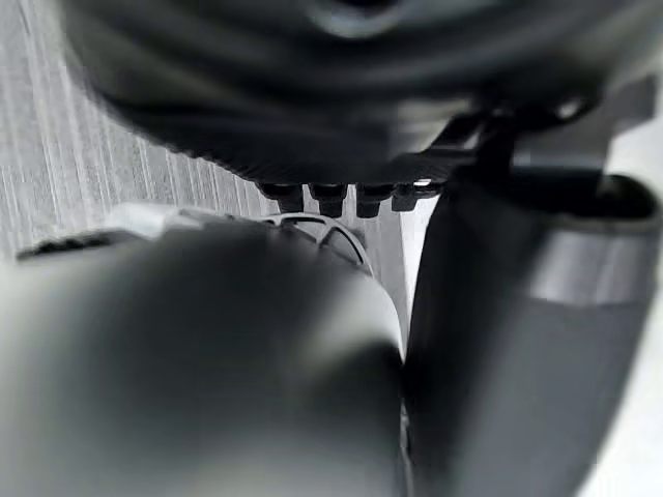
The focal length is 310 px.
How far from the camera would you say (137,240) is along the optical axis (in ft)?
0.27

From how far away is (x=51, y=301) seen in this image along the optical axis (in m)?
0.06

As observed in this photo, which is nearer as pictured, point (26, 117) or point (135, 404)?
point (135, 404)

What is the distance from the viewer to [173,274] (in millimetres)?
69

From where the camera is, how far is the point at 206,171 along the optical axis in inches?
23.54

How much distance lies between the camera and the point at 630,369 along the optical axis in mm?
44

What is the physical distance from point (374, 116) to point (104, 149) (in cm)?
71.6

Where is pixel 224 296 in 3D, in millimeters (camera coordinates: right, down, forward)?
(-28, 7, 71)

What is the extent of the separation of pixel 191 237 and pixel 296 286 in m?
0.03

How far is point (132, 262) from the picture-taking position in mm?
70

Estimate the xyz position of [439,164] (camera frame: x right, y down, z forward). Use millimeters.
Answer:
(19, -20, 63)

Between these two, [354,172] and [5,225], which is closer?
[354,172]

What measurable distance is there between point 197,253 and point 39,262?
0.04 meters

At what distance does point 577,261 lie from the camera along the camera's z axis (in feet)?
0.13

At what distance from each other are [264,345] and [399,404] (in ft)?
0.12

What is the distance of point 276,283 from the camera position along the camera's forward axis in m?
0.08

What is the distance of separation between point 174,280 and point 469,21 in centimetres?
7.0

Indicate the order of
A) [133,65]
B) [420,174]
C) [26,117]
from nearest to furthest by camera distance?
[133,65] < [420,174] < [26,117]

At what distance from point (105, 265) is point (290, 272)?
0.139 ft

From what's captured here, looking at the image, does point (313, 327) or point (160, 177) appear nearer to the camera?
point (313, 327)

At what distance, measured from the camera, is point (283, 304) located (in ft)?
0.25

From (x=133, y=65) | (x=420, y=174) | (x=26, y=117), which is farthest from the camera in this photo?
(x=26, y=117)

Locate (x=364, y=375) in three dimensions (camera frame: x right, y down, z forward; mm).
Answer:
(4, 27, 75)
